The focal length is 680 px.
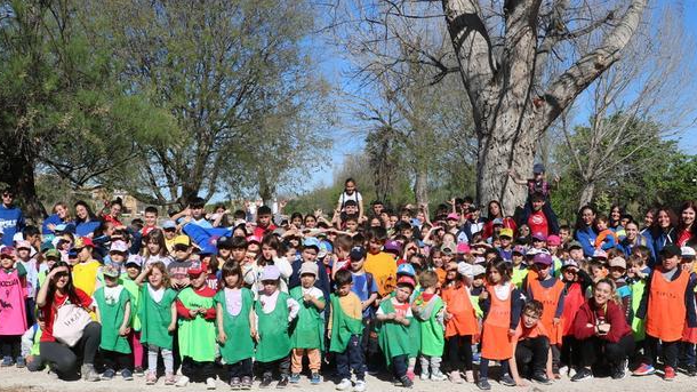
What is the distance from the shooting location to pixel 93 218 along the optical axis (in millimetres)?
9848

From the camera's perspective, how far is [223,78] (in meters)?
21.8

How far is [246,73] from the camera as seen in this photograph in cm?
2217

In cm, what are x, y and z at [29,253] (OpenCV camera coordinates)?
(-387, 69, 814)

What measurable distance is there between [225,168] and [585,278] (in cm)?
1782

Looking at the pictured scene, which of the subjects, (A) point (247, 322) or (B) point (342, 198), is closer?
(A) point (247, 322)

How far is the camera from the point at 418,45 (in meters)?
15.6

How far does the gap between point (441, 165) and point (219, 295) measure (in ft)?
75.7

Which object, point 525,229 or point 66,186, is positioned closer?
point 525,229

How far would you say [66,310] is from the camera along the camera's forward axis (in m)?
7.04

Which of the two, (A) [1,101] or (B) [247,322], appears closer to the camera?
(B) [247,322]

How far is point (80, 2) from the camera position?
17.0 meters

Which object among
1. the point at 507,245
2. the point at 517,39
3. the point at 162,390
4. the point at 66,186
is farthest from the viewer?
the point at 66,186

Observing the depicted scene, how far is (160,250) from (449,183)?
24496 mm

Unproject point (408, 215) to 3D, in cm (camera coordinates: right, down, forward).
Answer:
(97, 32, 1117)

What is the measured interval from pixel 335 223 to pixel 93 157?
8.79m

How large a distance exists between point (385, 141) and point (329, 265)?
22.0m

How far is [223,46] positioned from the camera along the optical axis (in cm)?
2157

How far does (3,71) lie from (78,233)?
697 cm

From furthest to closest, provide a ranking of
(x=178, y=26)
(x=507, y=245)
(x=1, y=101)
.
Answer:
(x=178, y=26)
(x=1, y=101)
(x=507, y=245)

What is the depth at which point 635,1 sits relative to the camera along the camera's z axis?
11661 millimetres

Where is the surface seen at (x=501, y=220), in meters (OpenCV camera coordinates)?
(2.35, 0.38, 10.66)

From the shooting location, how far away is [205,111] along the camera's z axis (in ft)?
72.9
